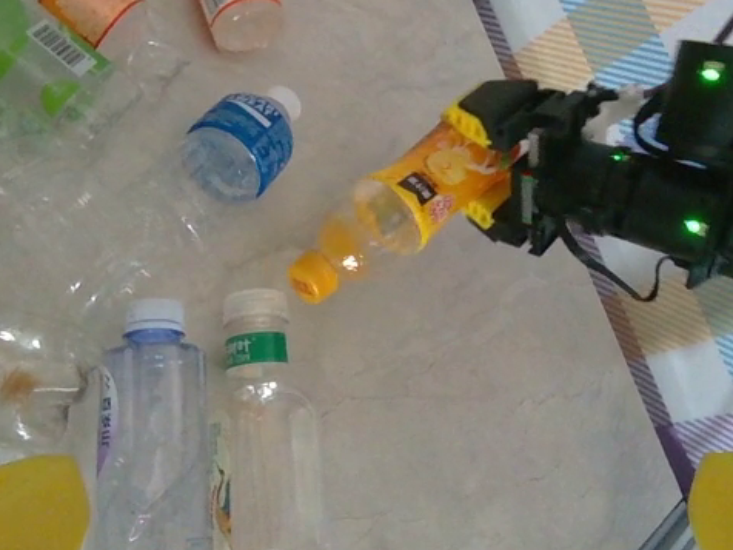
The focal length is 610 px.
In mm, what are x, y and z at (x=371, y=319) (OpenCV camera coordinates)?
(5, 35, 486)

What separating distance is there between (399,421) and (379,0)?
0.444 metres

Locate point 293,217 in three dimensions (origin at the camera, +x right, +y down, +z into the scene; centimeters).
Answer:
(-5.7, -4.5, 47.1)

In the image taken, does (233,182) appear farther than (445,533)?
No

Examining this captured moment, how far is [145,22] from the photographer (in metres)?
0.380

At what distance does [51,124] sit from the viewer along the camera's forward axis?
13.20 inches

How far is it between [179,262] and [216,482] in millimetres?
141

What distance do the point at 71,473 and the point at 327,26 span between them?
1.808 feet

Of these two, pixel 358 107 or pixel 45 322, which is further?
pixel 358 107

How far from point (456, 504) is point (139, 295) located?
0.287m

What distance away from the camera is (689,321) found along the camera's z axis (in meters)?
0.713

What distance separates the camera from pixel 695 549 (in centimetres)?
65.8

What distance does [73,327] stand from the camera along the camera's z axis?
0.348m

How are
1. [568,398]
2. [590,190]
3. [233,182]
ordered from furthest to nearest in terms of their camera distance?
[568,398], [233,182], [590,190]

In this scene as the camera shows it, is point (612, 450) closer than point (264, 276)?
No

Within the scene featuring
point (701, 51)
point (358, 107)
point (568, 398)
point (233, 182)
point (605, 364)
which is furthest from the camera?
point (605, 364)

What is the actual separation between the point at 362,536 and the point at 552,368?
28.3cm

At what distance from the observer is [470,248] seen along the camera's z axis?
593mm

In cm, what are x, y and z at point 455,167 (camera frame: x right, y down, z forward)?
(6.0, -7.3, 40.8)

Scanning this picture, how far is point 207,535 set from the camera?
325 mm

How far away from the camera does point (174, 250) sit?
1.320 feet

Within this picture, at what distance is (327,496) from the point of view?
1.345 feet

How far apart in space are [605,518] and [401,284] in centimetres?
31.1
